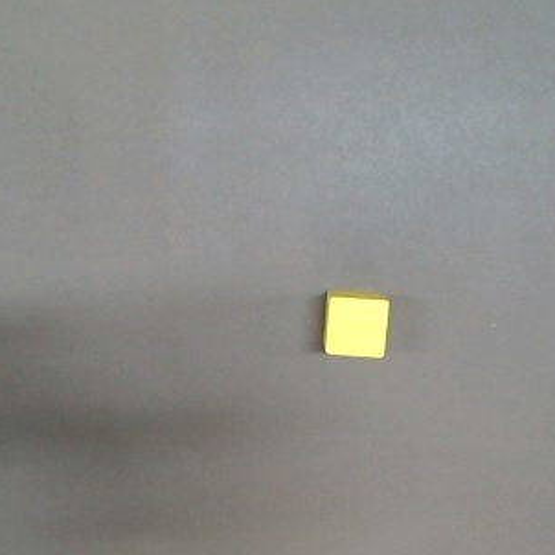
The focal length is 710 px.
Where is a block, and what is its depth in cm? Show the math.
Pixel: (359, 322)
Edge pixels: (324, 322), (388, 327)
Apparent span = √((388 − 324)² + (327 − 322)²) = 64 px
True span ≈ 5.4 cm
Distance from the camera = focal length × true span / apparent span = 710 × 5.4 / 64 = 59.9 cm
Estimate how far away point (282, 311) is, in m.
0.643
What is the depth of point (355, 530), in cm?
69.1
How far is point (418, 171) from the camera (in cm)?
61.3
